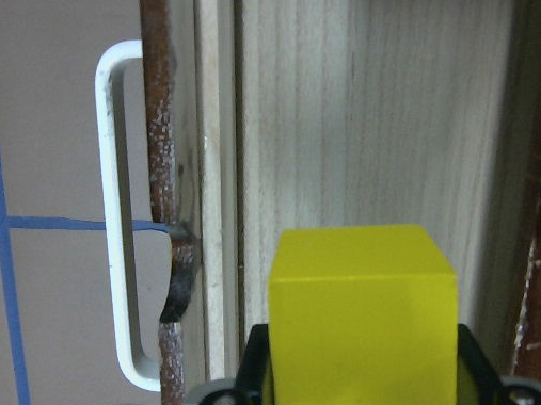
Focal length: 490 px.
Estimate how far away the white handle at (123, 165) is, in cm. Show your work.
Actual size ≈ 15.9 cm
Edges: (117, 44), (135, 384)
Size in the image = √((135 - 117)² + (384 - 44)²) = 340 px
Depth = focal length · actual size / size in the image = 490 · 15.9 / 340 = 22.9 cm
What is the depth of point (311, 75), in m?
0.23
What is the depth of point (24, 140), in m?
0.36
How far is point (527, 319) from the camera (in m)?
0.17
